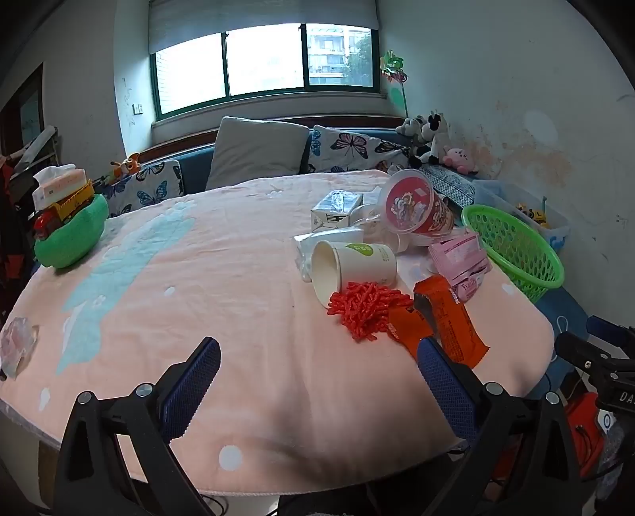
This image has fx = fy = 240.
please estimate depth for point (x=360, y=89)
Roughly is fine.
Approx. 70 inches.
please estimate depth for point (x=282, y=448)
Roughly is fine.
Approx. 6 inches.
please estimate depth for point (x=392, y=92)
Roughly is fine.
Approx. 56 inches.
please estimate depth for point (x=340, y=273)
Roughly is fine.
Approx. 9 inches.
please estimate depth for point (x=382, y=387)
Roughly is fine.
Approx. 8 inches.
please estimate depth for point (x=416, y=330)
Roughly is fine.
Approx. 8 inches.
